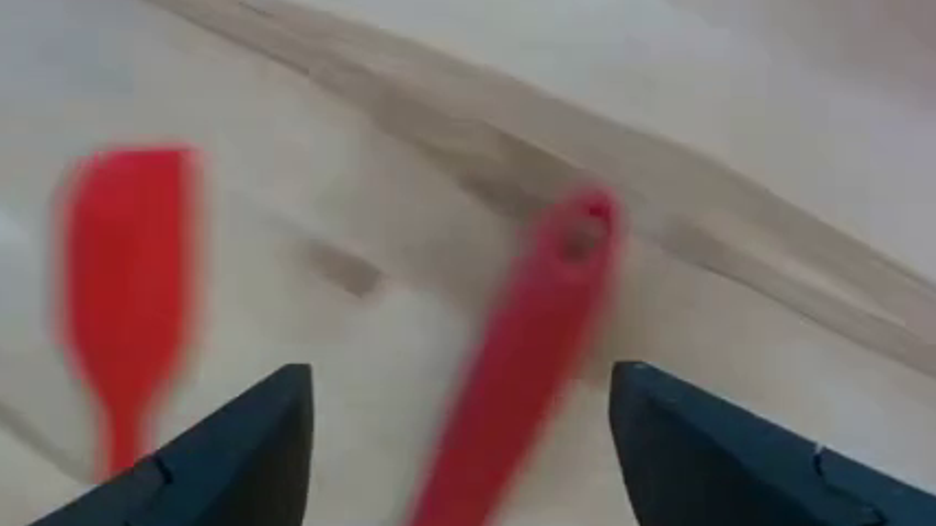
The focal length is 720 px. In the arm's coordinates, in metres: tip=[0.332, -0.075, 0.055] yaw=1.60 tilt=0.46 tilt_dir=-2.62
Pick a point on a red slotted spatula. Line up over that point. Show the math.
Red slotted spatula: pixel (500, 410)
Going straight down, the gripper lands at: (511, 372)
Error right in the picture ≈ -0.002 m
Error up in the picture ≈ -0.009 m
Picture right, in the arm's axes = (cos(yaw), sin(yaw)) = (cos(1.60), sin(1.60)) = (-0.029, 1.000)
Picture up, in the arm's axes = (-sin(yaw), cos(yaw)) = (-1.000, -0.029)
Move = error right × picture right + error up × picture up = -0.002 × (-0.029, 1.000) + (-0.009) × (-1.000, -0.029) = (0.009, -0.002) m
New position = tip + move = (0.332, -0.075) + (0.009, -0.002) = (0.341, -0.077) m
Length of the move = √(0.009² + (-0.002)²) = 0.009 m
Lined up before moving (within 0.02 m)? 0.009 < 0.02, so yes
